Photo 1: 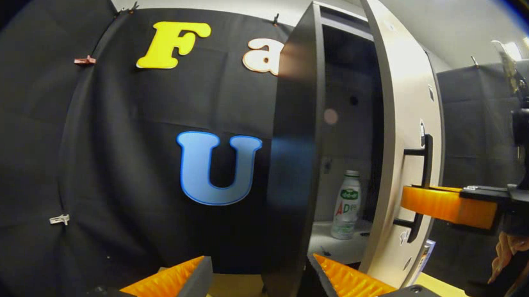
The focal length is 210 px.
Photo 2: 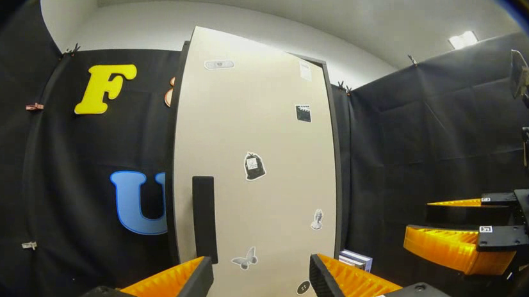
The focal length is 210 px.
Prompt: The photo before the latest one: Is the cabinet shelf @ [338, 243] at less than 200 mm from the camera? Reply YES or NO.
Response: NO

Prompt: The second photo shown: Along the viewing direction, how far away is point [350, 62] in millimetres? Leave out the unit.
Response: 1596

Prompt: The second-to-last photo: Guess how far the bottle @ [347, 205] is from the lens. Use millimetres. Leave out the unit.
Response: 485

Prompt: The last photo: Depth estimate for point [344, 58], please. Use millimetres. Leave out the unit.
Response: 1579

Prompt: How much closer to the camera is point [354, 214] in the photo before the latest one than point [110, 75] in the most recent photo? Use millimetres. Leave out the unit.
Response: 287

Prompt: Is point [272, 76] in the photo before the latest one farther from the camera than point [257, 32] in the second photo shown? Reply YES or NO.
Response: NO

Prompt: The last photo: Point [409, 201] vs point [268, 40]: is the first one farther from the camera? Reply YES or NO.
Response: NO

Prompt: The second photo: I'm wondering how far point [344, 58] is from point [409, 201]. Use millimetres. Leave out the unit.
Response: 1413

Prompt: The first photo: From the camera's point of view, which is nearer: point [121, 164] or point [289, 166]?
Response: point [289, 166]

